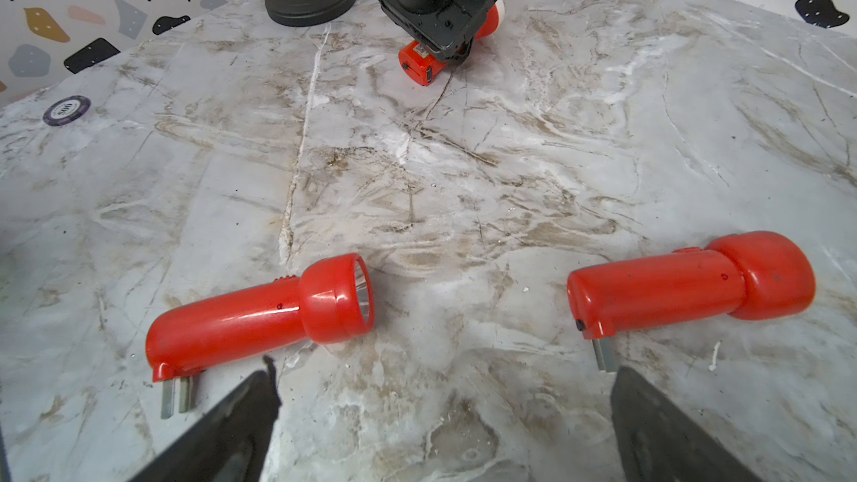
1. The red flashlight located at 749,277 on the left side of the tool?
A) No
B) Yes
A
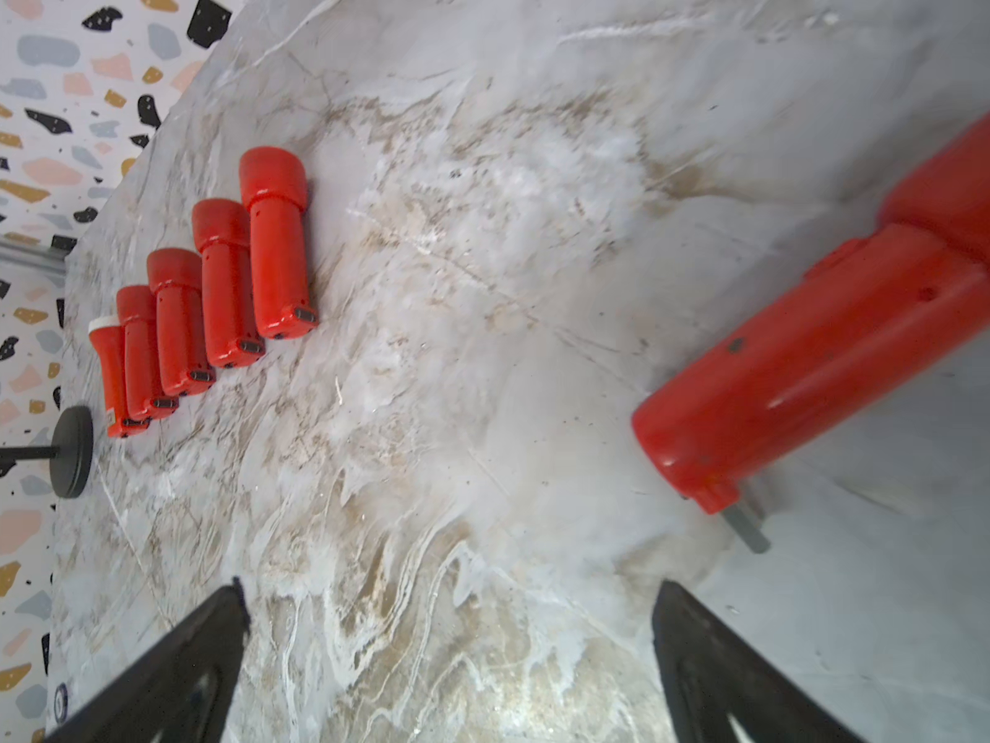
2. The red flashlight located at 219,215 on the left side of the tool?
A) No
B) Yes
B
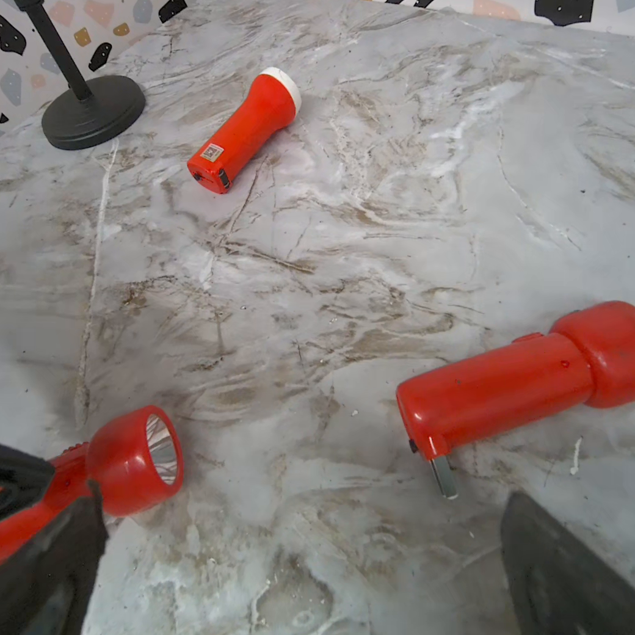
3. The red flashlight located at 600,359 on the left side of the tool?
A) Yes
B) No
B
